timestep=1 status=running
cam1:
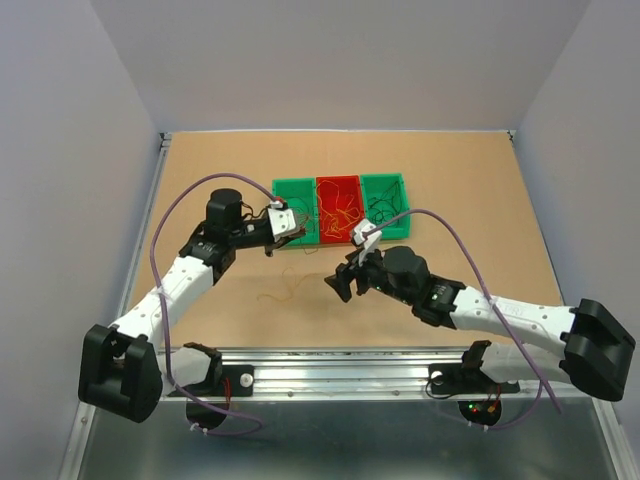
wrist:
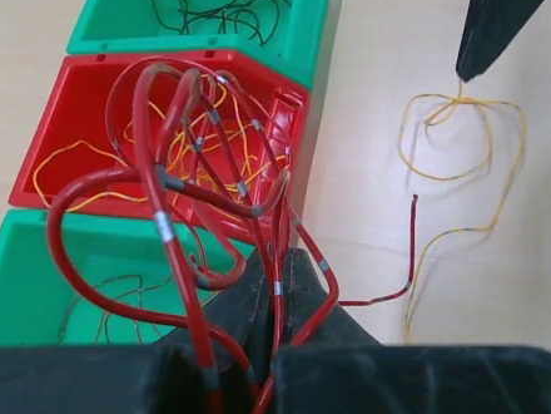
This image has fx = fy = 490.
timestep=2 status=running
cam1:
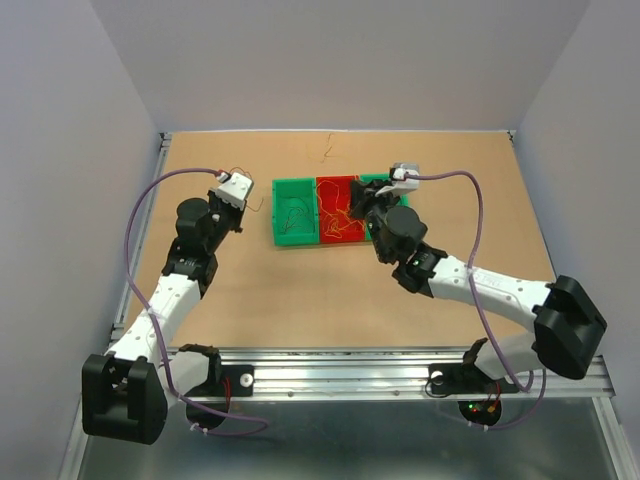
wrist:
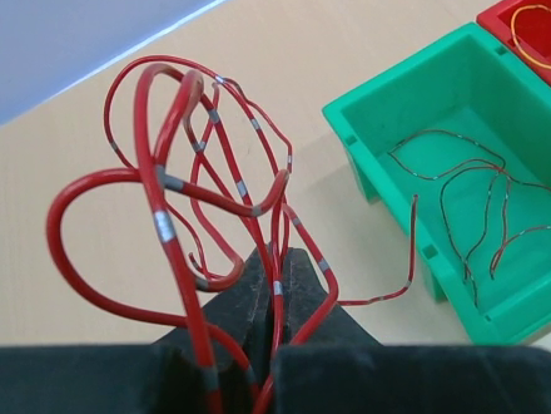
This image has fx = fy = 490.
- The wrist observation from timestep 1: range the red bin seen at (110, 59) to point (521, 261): 30.9 centimeters
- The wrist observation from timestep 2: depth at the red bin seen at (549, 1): 32.2 centimeters
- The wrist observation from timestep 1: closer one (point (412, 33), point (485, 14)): point (485, 14)
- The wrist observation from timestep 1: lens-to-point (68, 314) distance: 37.9 centimeters
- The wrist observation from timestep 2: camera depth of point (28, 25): 49.2 centimeters
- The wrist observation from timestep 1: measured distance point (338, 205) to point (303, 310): 25.6 centimeters
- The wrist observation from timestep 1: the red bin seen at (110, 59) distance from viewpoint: 35.4 centimeters
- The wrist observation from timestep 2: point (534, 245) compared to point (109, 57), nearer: point (534, 245)
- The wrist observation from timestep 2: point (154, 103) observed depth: 49.2 centimeters
